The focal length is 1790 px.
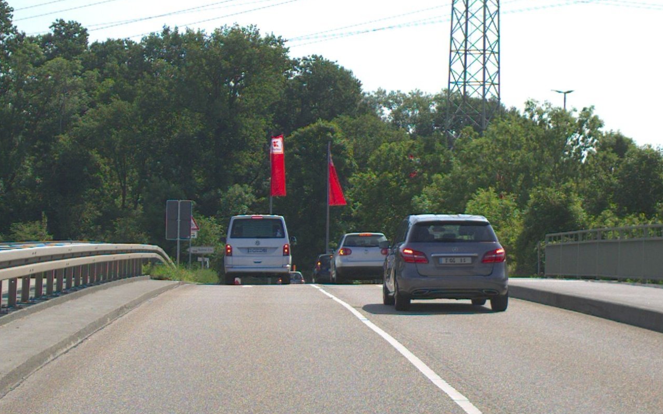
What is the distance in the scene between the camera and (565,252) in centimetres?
4963

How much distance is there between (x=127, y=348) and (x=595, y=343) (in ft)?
17.4

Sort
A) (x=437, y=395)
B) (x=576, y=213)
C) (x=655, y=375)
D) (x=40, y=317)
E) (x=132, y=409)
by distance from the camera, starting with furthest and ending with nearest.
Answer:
(x=576, y=213) → (x=40, y=317) → (x=655, y=375) → (x=437, y=395) → (x=132, y=409)

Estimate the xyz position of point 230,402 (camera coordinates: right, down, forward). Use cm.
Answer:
(-75, 146, 1339)

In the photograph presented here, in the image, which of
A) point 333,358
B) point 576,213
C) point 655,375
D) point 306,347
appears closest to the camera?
point 655,375

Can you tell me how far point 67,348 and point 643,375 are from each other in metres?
5.39

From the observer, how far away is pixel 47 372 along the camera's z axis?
15405mm

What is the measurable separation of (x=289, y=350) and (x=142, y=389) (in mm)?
4635

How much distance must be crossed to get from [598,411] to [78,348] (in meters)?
6.57

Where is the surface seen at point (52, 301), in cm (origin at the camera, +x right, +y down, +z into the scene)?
(-357, 120, 2280)

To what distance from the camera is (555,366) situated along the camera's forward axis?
1681 cm

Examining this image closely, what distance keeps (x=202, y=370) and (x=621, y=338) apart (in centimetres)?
700

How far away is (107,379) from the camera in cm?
1500

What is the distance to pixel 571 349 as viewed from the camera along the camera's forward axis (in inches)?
757

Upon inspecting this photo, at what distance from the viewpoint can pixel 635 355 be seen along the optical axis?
18.4 metres

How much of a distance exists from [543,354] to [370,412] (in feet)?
19.5

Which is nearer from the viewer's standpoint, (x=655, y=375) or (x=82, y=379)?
(x=82, y=379)

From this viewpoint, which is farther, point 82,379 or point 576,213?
point 576,213

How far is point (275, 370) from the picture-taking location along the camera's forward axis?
16074 millimetres

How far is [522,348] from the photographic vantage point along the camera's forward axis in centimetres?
1945

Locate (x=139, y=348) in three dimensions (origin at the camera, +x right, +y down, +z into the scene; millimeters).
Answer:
(-2011, 1464, 18628)

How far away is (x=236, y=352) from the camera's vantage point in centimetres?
1816

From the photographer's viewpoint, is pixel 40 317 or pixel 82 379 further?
pixel 40 317
